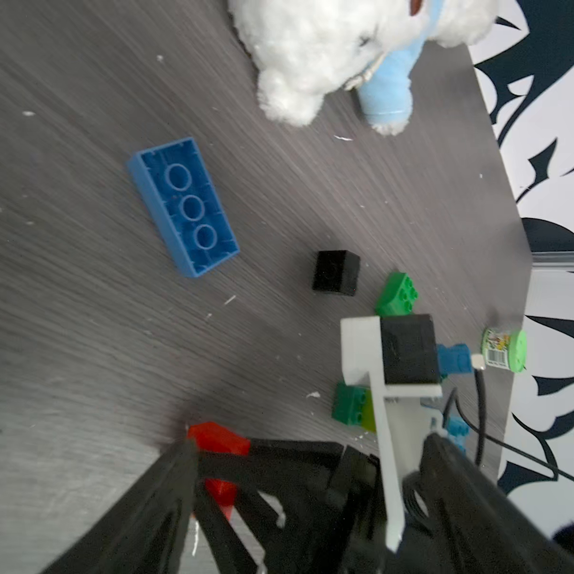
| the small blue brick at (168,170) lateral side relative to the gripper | Left |
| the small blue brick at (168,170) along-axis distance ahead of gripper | 10.6 centimetres |
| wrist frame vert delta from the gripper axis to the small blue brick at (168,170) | Up by 5.9 centimetres |
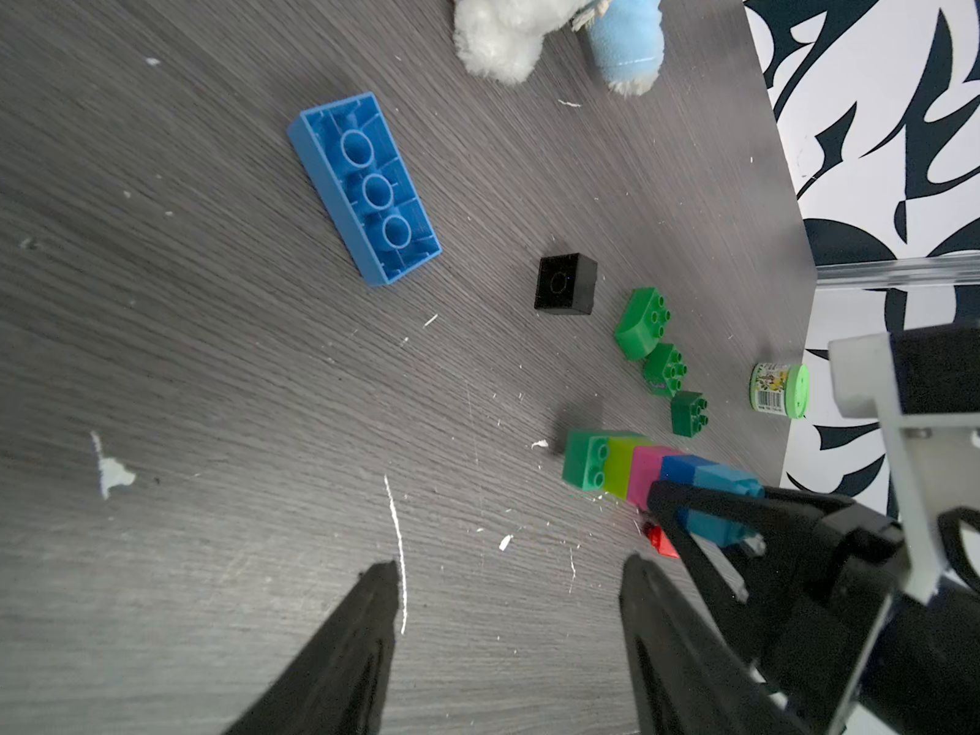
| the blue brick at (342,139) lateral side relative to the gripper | Left |
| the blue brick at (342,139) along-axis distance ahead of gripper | 11.1 centimetres |
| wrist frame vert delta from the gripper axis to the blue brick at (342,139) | Up by 8.6 centimetres |
